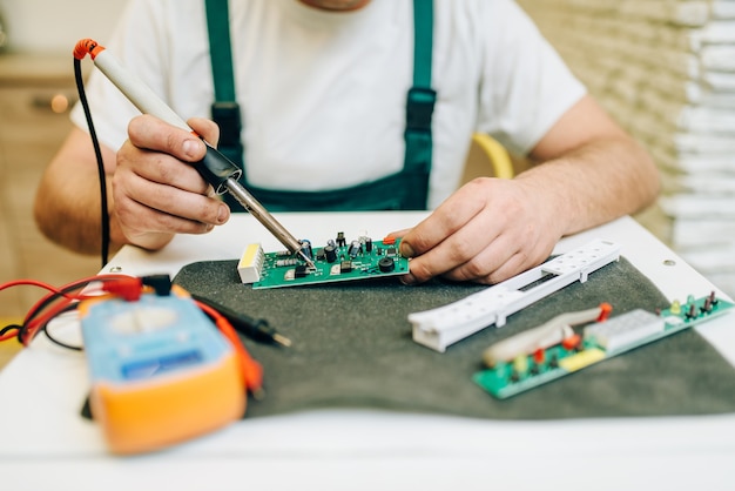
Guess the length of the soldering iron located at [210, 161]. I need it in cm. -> 22.7
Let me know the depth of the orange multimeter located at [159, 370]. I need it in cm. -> 50.5
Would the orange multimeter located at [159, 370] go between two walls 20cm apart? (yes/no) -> yes
